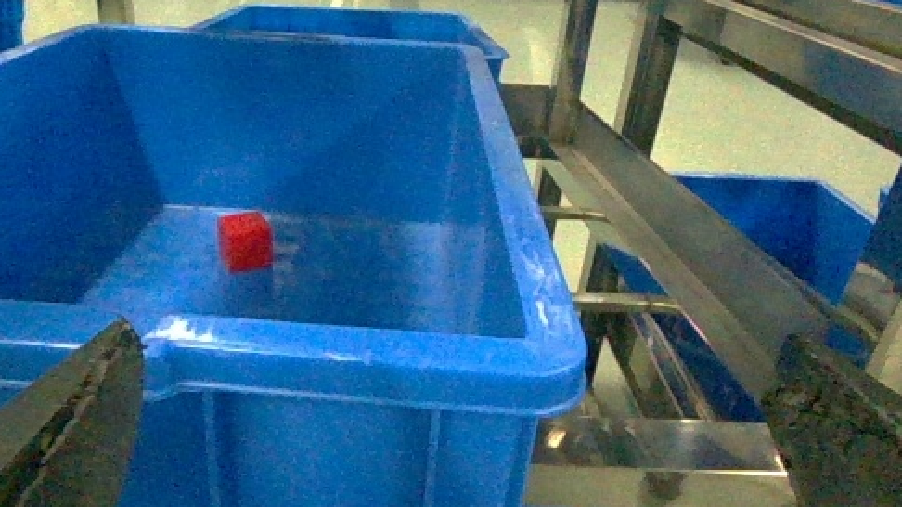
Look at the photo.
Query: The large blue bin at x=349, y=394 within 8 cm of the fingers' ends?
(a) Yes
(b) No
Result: b
